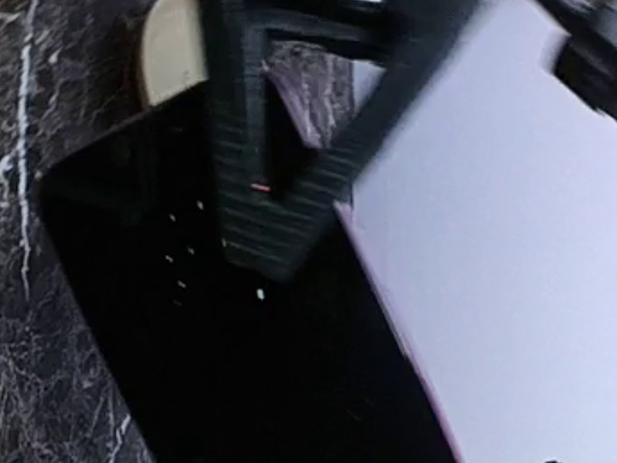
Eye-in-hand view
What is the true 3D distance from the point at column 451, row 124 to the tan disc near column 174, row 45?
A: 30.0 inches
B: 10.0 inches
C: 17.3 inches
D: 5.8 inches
C
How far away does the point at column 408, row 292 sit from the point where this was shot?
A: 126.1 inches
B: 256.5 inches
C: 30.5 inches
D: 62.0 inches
C
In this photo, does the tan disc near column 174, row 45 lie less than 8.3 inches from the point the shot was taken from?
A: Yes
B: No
B
